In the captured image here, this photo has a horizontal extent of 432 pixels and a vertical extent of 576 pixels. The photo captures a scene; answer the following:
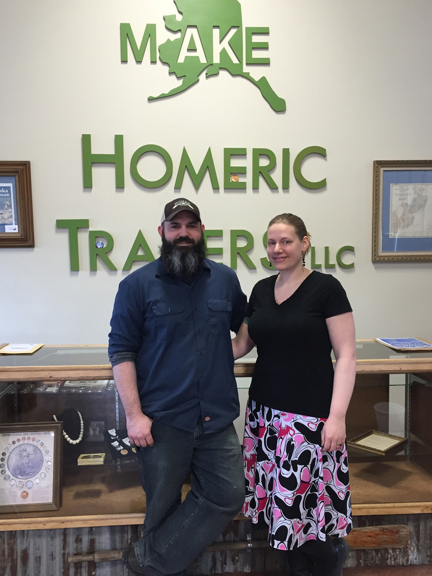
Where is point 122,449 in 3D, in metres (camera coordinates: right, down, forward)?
(-0.42, 0.72, 1.94)

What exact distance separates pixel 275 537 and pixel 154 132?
2140mm

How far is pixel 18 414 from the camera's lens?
186 centimetres

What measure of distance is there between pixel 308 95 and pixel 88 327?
1.91m

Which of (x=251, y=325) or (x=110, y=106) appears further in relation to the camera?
(x=110, y=106)

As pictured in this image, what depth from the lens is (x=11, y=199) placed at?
8.23 ft

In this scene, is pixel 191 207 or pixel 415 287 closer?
pixel 191 207

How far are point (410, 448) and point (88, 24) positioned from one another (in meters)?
2.81

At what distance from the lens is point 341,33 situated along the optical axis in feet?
8.66

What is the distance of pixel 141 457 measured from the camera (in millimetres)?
1666

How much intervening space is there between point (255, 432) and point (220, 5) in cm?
233

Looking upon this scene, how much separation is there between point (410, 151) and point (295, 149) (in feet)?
2.34

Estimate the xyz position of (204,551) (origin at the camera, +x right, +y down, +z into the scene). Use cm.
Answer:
(-5, 115, 189)

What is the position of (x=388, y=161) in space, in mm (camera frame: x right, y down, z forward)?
(1042, -761, 2685)

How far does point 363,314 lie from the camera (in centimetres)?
275

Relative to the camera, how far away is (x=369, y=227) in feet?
8.94

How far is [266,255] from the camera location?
2687 mm

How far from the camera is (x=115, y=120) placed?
8.33 feet

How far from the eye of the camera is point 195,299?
165 centimetres

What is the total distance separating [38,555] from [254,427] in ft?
3.60

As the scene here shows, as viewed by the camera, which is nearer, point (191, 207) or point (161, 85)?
point (191, 207)
